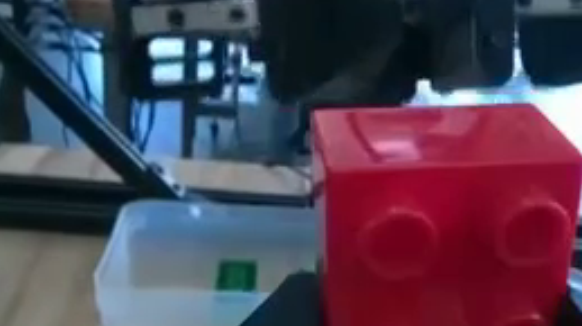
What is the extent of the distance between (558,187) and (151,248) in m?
0.499

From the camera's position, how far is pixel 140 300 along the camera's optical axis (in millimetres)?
454

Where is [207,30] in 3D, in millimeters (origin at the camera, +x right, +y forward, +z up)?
(-27, 254, 44)

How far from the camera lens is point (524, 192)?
8.7 cm

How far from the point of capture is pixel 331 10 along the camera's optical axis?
23.1 cm

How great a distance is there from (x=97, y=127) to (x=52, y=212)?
0.306 ft

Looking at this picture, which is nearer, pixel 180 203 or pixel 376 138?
pixel 376 138

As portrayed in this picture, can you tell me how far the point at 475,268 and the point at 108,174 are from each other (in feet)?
2.203

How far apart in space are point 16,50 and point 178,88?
0.373 metres

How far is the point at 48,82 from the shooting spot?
1.983 feet

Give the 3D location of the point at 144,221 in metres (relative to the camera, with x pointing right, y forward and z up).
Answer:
(-0.105, 0.559, -0.043)

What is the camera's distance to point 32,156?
769 mm

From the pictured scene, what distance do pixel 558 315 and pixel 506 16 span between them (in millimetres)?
157

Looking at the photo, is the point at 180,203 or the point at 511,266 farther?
the point at 180,203

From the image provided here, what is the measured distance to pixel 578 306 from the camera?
0.089 meters

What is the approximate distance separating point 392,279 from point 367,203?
11 mm

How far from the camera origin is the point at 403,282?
0.091 m

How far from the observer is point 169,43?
27.1cm

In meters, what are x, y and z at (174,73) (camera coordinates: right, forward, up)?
(-0.041, 0.275, 0.032)

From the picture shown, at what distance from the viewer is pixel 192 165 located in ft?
2.646
